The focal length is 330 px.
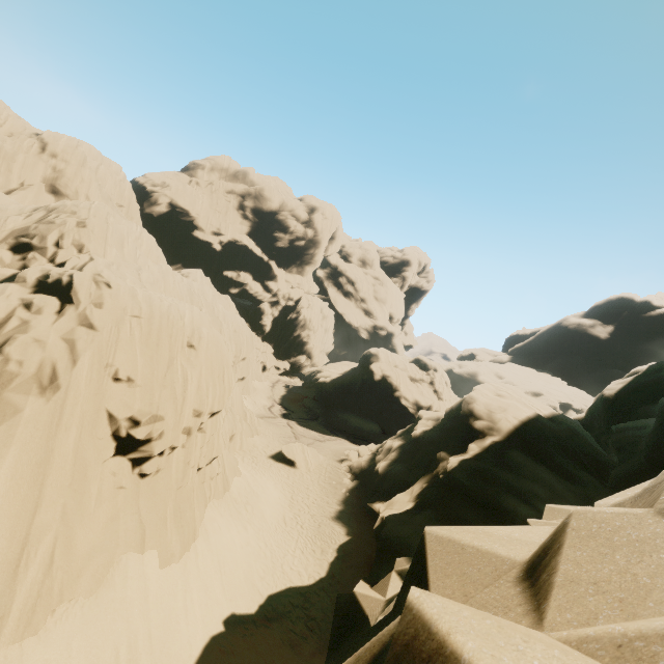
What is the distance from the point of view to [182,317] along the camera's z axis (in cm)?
1752

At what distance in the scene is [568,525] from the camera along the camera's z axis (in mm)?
1268

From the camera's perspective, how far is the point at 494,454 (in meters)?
20.8

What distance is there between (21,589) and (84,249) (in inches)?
642

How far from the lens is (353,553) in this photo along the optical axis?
19.0 metres

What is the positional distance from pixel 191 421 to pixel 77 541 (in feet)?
18.6

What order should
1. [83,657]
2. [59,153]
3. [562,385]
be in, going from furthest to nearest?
[562,385] → [59,153] → [83,657]

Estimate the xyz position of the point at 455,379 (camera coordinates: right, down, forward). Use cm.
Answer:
(2969, 1130, 7950)

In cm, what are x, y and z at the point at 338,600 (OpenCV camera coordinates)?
(10, 392, 485)

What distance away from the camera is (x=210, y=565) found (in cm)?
1397

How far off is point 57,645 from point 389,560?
40.8 ft

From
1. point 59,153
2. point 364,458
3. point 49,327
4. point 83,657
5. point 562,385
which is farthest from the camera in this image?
point 562,385

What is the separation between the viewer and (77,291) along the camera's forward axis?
49.0ft

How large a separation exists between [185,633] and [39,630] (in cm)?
425

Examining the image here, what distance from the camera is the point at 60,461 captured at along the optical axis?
36.5 ft

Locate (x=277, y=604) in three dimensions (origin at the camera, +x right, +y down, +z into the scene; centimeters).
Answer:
(-240, 1198, 1460)

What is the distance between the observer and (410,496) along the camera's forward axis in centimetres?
2050

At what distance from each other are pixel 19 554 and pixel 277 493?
16.4m

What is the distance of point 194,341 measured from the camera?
57.1ft

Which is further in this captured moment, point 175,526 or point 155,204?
point 155,204

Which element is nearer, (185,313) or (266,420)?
(185,313)

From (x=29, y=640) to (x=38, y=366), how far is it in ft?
26.1

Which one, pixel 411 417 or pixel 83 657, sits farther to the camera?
pixel 411 417
